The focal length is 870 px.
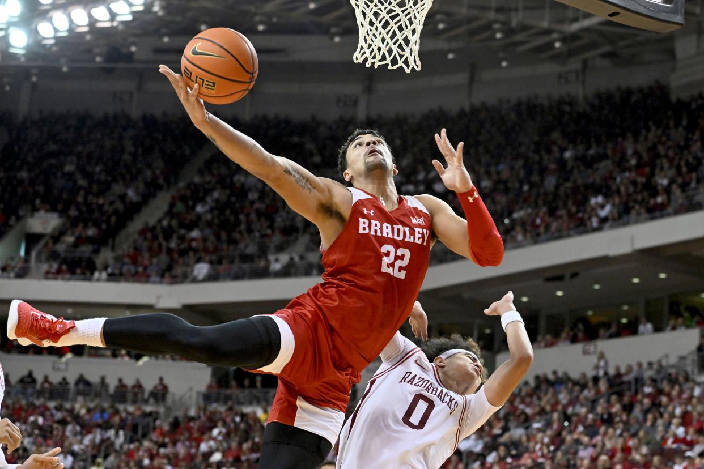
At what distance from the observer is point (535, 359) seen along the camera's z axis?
985 inches

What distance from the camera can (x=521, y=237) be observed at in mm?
23359

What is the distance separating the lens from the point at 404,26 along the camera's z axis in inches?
303

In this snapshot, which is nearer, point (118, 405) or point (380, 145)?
point (380, 145)

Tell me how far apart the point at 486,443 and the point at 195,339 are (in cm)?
1452

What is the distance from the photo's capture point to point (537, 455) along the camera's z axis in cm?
1603

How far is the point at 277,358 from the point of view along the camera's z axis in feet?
14.4

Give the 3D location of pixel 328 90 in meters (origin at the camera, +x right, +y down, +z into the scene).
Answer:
(-0.95, -5.85, 35.22)

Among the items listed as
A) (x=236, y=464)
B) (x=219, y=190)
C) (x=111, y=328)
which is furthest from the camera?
(x=219, y=190)

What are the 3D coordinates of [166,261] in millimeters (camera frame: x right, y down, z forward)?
(-6139, 909, 28719)

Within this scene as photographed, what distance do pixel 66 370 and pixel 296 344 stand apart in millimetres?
26135

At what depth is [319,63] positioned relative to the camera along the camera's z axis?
34.2 meters

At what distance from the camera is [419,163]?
29938mm

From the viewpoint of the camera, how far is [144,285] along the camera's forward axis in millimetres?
28016

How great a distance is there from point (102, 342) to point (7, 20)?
85.2 ft

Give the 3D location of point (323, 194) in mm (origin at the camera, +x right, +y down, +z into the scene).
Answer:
(-153, -218, 4742)

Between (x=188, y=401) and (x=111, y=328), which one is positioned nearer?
(x=111, y=328)

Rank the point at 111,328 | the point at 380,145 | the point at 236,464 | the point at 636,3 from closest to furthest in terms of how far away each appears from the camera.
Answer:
the point at 111,328, the point at 380,145, the point at 636,3, the point at 236,464

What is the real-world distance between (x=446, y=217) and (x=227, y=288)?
75.2 ft

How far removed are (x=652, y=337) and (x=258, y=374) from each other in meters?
12.4

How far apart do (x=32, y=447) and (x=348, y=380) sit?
20201mm

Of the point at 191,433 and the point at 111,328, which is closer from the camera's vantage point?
the point at 111,328

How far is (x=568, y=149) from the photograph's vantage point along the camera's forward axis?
88.8 ft
